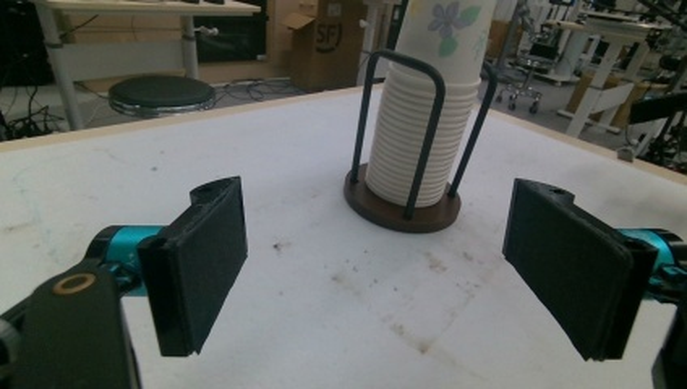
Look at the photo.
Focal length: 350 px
Input: Does the spot at (601,247) appear closer to the camera than the spot at (60,117) in this picture?
Output: Yes.
Input: Is the spot at (545,310) less than 32 cm out from the lens?
Output: Yes.
Input: Find how much deeper the spot at (660,21) is than the spot at (94,132) in this image.
Output: ~92.1 cm.
Input: Does the spot at (409,255) fall at a range of less than 10 cm from the camera?
Output: No.
Input: Is the spot at (98,177) in excess of 13 cm from the lens?
Output: Yes.
